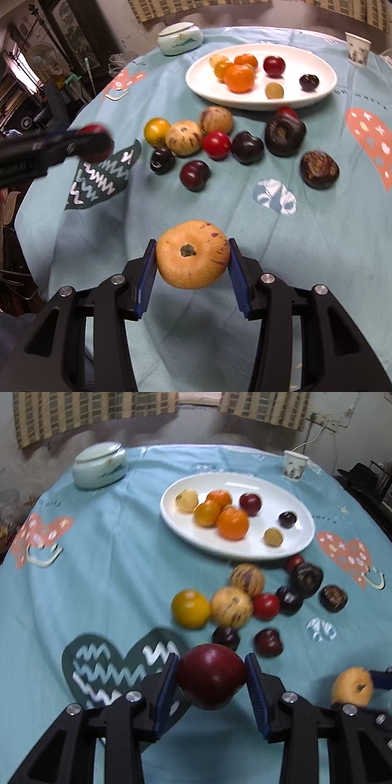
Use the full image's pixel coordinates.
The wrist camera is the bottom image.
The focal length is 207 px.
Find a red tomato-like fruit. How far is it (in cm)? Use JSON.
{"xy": [266, 606], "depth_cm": 21.8}
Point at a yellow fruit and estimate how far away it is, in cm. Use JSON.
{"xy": [190, 608], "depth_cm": 19.5}
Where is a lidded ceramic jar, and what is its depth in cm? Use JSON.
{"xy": [100, 469], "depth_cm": 31.0}
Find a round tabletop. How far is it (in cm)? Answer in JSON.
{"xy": [110, 580], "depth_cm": 23.2}
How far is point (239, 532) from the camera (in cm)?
27.1
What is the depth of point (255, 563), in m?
0.270
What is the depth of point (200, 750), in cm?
15.2
